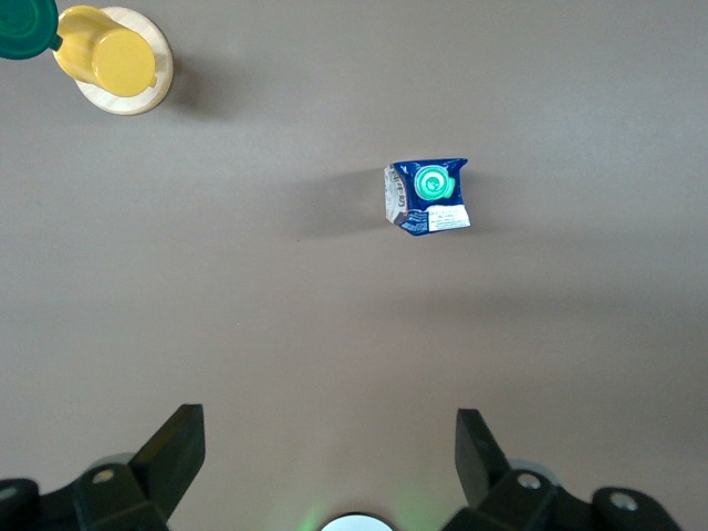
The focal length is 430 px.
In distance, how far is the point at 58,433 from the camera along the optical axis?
67.7 centimetres

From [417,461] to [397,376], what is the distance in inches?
5.98

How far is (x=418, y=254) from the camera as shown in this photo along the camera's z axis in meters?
0.617

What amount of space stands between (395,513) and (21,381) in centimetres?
62.9

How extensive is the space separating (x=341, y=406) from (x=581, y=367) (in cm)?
37.3

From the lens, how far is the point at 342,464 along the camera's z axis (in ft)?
2.253

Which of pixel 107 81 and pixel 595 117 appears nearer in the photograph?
pixel 107 81

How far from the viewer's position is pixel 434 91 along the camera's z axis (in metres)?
0.572

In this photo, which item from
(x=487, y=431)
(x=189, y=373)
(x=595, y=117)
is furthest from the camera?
(x=189, y=373)

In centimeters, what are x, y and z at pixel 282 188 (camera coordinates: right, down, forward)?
(-10.4, -11.4, 59.9)

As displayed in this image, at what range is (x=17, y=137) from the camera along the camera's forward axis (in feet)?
1.923

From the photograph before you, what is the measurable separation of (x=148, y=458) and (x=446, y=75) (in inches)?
22.64

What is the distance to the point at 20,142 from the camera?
587 millimetres

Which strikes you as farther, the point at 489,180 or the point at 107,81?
the point at 489,180

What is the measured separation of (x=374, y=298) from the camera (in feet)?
2.068

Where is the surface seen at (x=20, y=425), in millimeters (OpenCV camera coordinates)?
(-533, 246, 674)

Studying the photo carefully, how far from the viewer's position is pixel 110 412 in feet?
2.198
